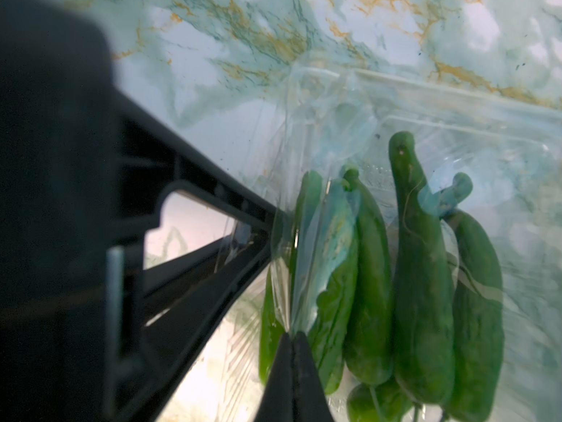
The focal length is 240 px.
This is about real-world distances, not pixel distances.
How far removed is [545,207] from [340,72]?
171 millimetres

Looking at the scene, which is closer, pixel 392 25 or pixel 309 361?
pixel 309 361

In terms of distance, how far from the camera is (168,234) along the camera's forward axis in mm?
138

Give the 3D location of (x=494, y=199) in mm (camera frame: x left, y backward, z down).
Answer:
(-147, -165, -8)

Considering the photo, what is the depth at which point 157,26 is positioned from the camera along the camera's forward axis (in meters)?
0.14

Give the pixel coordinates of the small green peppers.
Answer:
[416, 297]

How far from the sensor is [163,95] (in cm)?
14.1

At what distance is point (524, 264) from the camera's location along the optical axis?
0.542 feet

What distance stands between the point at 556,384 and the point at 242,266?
0.23 m

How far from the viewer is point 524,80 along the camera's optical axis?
173 mm

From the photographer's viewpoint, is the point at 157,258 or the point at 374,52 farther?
the point at 374,52

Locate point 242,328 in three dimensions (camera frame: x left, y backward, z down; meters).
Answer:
(0.022, -0.140, 0.063)

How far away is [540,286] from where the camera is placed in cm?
16.6

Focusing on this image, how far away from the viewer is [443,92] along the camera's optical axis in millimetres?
164

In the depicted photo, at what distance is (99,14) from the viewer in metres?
0.14

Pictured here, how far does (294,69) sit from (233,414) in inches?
6.30

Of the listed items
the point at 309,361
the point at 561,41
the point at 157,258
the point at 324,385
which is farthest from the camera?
the point at 561,41

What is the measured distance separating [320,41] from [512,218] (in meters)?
0.17
